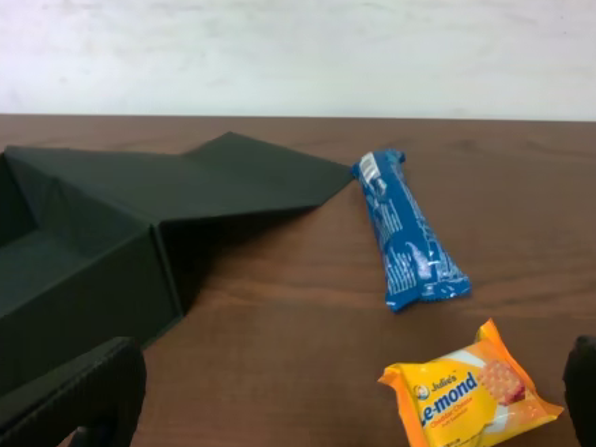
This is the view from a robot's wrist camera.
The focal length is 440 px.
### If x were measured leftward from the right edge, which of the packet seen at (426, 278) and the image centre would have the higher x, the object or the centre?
the centre

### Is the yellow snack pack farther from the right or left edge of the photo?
left

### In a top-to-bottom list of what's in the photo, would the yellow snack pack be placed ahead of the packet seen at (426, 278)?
no

